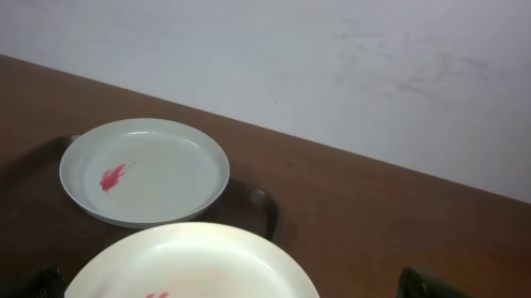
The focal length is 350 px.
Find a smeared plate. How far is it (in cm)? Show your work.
Pixel: (193, 286)
Edge pixels: (70, 286), (312, 286)
Size in the image = 312 - 70 = 242 px
Physical size ≈ 19.2 cm
Depth = focal length * physical size / size in the image = 350 * 19.2 / 242 = 27.8 cm
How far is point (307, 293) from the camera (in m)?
0.28
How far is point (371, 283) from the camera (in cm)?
34.4
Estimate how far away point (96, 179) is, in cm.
39.2
